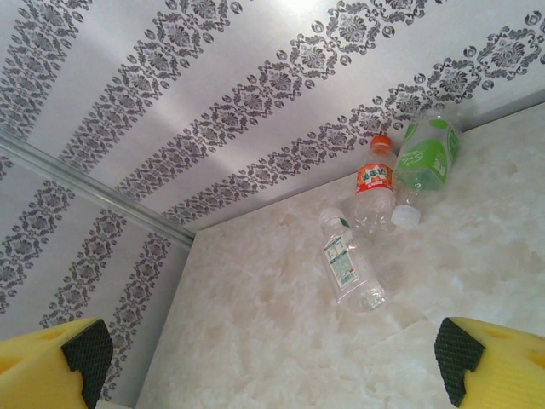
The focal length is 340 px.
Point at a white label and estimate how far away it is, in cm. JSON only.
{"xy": [335, 249], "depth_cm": 43.4}
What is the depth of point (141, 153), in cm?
68.0
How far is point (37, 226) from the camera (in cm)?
72.3
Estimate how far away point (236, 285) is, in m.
0.66
